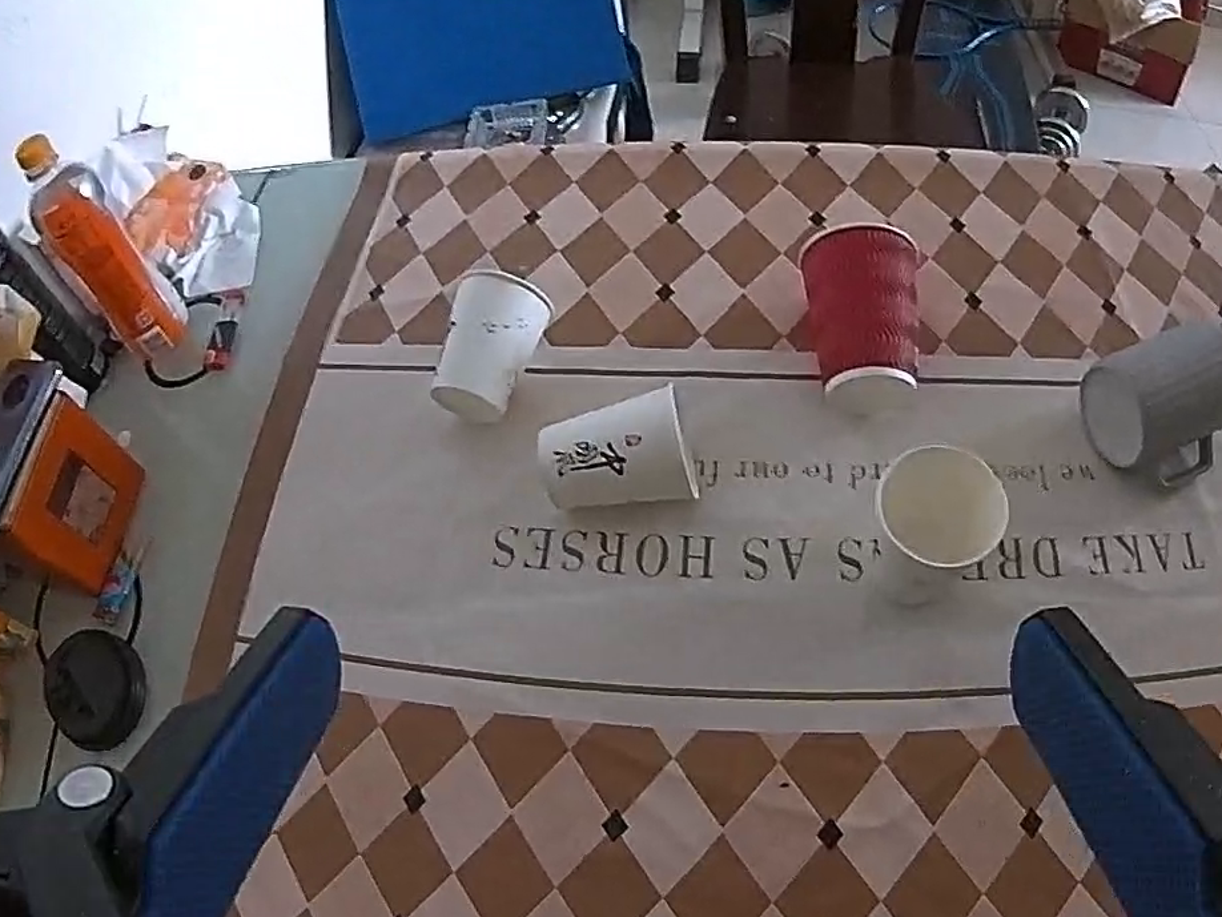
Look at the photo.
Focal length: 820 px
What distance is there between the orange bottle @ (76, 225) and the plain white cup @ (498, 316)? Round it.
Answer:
35 centimetres.
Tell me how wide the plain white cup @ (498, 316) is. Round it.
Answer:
6 centimetres.
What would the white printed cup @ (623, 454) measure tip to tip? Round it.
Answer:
9 centimetres.
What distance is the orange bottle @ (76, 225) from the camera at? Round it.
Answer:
50 centimetres.
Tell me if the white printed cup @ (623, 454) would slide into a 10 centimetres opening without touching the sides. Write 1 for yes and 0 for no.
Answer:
1
